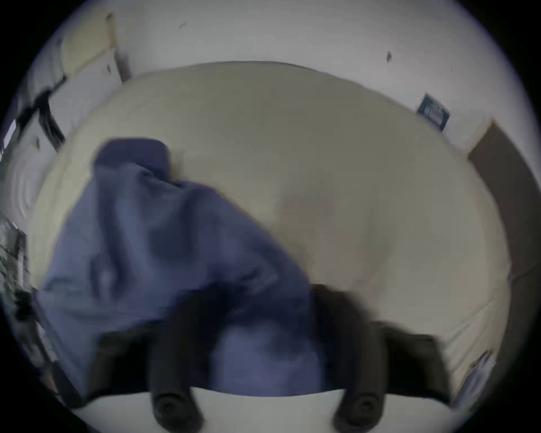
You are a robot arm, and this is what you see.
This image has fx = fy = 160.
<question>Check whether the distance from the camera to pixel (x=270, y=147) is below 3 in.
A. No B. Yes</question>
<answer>A. No</answer>
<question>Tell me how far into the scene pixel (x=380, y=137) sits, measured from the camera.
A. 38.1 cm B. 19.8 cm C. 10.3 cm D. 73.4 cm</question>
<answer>B. 19.8 cm</answer>
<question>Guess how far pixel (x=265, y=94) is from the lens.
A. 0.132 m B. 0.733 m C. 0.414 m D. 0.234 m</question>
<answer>D. 0.234 m</answer>
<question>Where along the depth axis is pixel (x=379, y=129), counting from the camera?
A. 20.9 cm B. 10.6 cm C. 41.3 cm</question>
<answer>A. 20.9 cm</answer>
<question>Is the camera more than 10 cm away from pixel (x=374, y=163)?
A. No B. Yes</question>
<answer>B. Yes</answer>
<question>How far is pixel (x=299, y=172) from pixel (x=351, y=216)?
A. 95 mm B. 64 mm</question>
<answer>B. 64 mm</answer>
